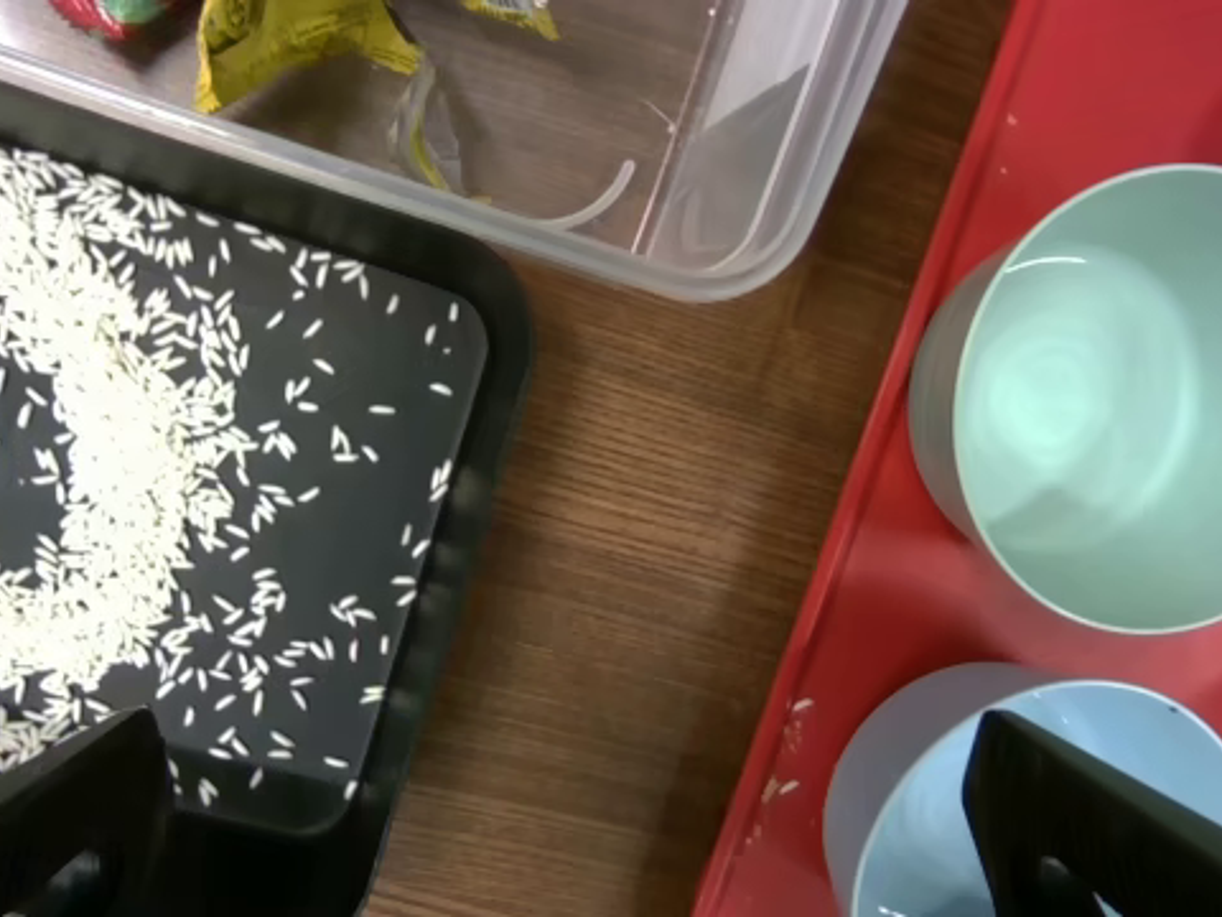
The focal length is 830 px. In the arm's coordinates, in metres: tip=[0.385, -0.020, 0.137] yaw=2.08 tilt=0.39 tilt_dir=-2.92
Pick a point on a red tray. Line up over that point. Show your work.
Red tray: at (1136, 80)
Going straight down, the gripper lands at: (512, 534)
Offset right in the picture ≈ 0.185 m
Offset up in the picture ≈ 0.136 m
Picture right, in the arm's axes = (cos(yaw), sin(yaw)) = (cos(2.08), sin(2.08)) = (-0.487, 0.873)
Picture up, in the arm's axes = (-sin(yaw), cos(yaw)) = (-0.873, -0.487)
Move = offset right × picture right + offset up × picture up = 0.185 × (-0.487, 0.873) + 0.136 × (-0.873, -0.487) = (-0.209, 0.095) m
New position = tip + move = (0.385, -0.020) + (-0.209, 0.095) = (0.176, 0.075) m
Distance to move = √((-0.209)² + 0.095²) = 0.230 m
Already lined up (within 0.02 m)? 0.230 ≥ 0.02, so no
